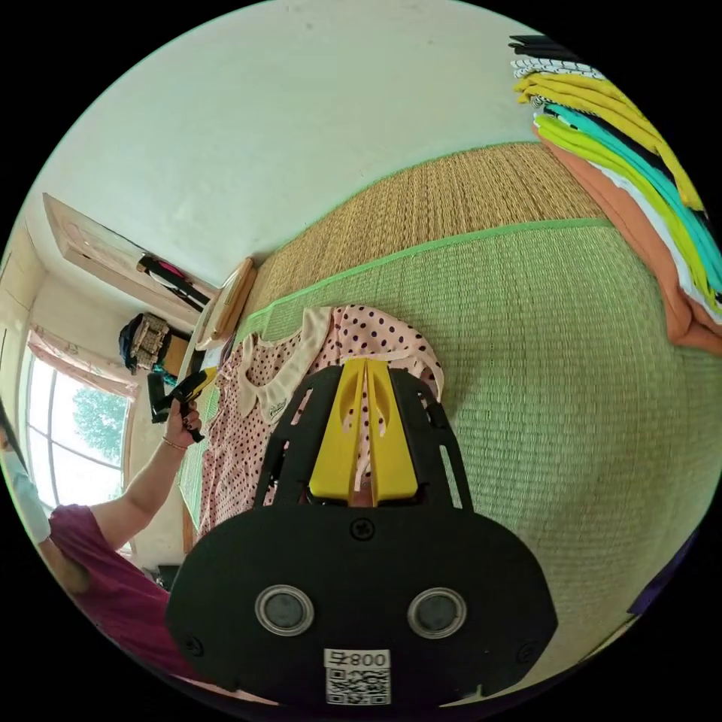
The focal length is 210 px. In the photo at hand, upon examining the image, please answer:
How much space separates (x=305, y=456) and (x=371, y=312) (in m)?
0.216

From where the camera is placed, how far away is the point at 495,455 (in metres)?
0.143

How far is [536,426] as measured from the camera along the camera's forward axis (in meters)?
0.129

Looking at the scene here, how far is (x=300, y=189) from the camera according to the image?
448mm

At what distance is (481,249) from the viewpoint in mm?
201

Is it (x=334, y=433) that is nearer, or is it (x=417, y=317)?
(x=334, y=433)

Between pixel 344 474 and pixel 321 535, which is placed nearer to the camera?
pixel 321 535

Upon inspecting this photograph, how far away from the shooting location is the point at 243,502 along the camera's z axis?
32.6cm

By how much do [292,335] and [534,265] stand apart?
1.258ft

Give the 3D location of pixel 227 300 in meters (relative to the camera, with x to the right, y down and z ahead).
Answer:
(-0.456, -0.229, 0.619)

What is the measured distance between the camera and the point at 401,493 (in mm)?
59

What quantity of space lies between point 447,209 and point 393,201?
0.131 metres

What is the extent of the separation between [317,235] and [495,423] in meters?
0.561

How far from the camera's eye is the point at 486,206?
208 millimetres

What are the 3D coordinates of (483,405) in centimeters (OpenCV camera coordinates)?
(10.8, 3.3, 16.3)

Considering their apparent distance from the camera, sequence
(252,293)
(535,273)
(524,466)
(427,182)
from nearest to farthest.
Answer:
(524,466) → (535,273) → (427,182) → (252,293)

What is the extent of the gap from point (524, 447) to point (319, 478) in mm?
162

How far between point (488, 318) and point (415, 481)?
0.594 ft

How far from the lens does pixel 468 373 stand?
0.180 m

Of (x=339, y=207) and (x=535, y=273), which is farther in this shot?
(x=339, y=207)

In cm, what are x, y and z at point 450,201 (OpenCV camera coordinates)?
(14.0, -25.4, 24.7)

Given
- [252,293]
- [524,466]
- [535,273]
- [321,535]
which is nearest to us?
[321,535]

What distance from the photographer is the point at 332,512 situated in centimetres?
4.8
